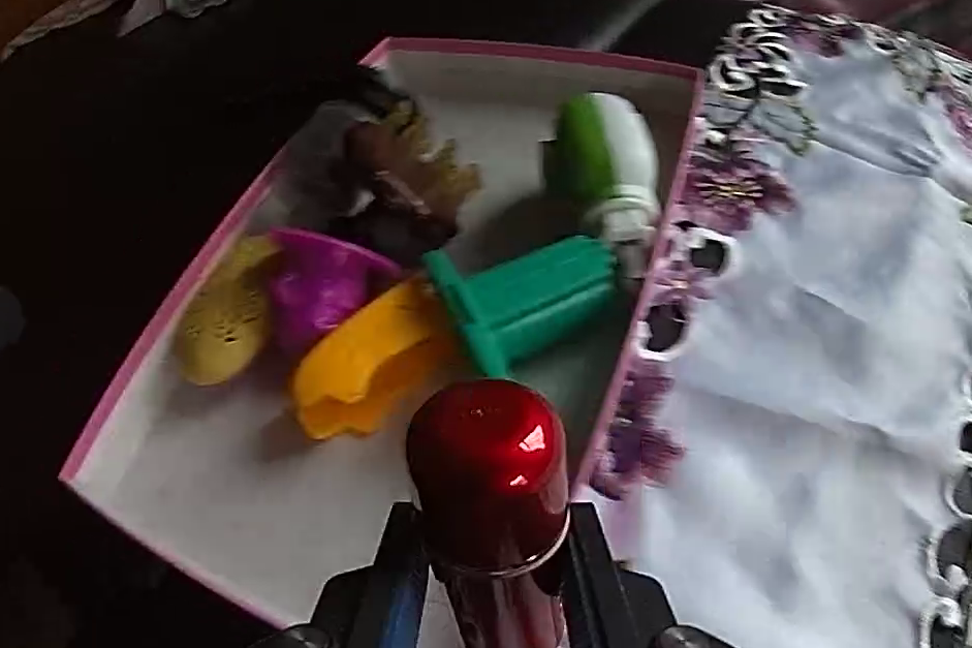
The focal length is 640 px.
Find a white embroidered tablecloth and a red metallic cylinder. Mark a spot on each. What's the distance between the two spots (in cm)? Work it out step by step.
White embroidered tablecloth: pixel (971, 353), depth ≈ 22.2 cm
Red metallic cylinder: pixel (491, 488), depth ≈ 9.5 cm
Gap in the image plane ≈ 21.3 cm
Depth gap = 22.2 − 9.5 = 12.7 cm
Straight-line distance = √(gap in the image plane² + depth gap²) = √(21.3² + 12.7²) = 24.8 cm
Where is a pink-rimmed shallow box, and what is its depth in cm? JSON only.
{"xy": [162, 326], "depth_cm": 25.0}
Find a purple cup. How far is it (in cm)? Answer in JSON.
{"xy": [320, 281], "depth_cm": 23.6}
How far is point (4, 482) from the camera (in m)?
0.258
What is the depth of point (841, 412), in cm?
21.8
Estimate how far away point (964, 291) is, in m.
0.238
